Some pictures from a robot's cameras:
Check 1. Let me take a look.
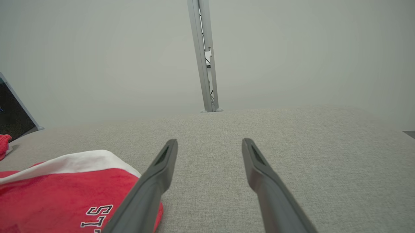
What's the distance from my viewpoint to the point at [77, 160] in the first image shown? 0.190 m
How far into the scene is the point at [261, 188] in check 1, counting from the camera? 0.075 m
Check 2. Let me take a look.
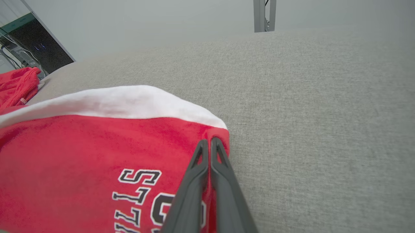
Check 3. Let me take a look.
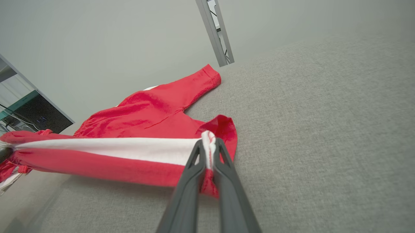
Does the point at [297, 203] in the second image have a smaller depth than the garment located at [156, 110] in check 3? Yes
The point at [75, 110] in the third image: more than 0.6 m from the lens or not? Yes
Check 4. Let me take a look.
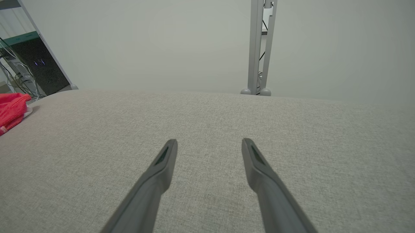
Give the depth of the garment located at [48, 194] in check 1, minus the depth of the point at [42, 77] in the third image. -0.615 m
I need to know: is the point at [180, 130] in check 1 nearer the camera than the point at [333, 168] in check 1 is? No
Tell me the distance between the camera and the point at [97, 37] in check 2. 0.726 m
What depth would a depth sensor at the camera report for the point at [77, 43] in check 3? 0.669 m
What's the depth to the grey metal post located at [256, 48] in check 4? 0.520 m
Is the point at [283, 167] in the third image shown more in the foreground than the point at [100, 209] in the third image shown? Yes
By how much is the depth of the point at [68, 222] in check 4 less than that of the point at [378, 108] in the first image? 0.506 m
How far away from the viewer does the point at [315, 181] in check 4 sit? 0.158 m
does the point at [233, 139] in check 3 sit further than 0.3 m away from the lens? No
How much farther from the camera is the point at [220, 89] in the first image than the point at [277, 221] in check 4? 0.641 m
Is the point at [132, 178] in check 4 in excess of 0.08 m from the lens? Yes
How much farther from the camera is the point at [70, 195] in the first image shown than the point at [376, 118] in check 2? 0.051 m
